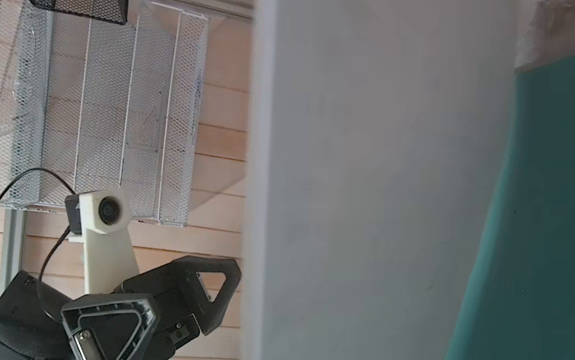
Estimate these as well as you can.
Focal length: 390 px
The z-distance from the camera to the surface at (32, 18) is 603 millimeters.
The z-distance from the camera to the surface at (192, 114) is 664 millimeters.
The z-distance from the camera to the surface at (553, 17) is 217 millimeters.
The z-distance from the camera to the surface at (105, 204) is 297 millimeters.
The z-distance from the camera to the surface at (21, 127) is 602 millimeters.
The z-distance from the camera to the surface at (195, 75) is 662 millimeters.
